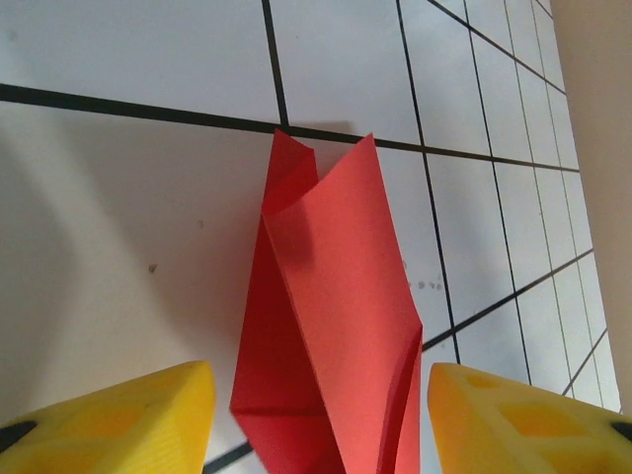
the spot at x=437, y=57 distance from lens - 24 centimeters
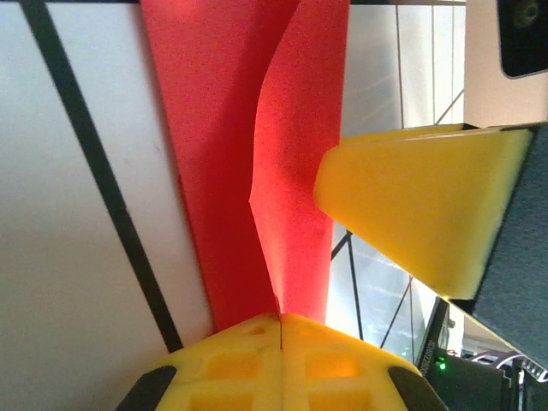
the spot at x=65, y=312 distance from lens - 6 centimeters
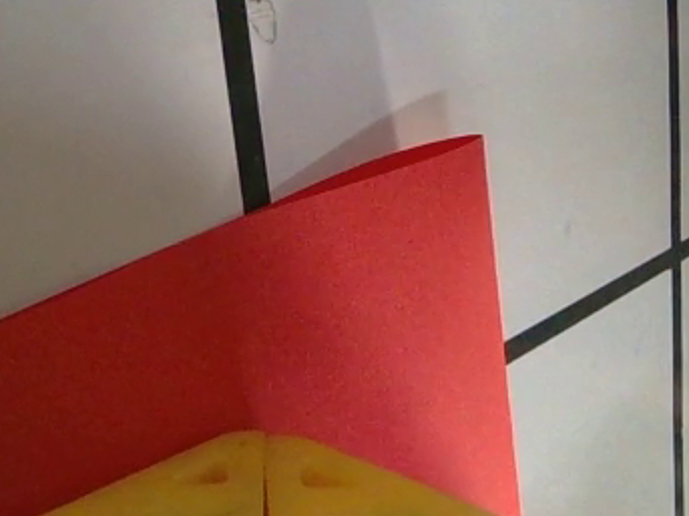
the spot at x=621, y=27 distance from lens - 14 centimeters
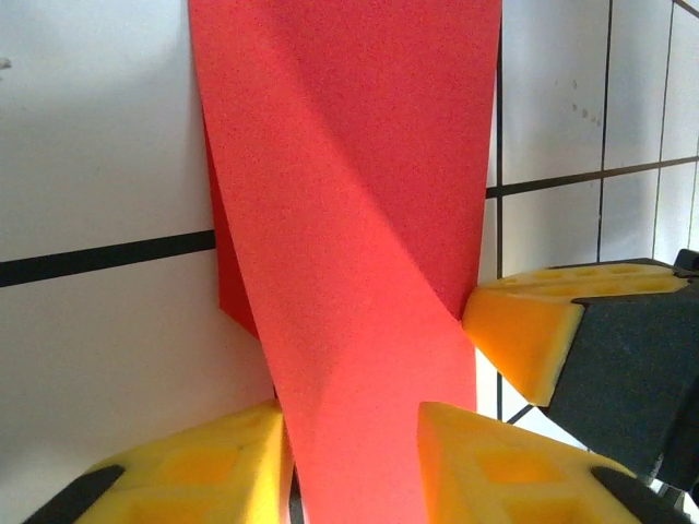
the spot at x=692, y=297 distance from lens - 11 centimeters
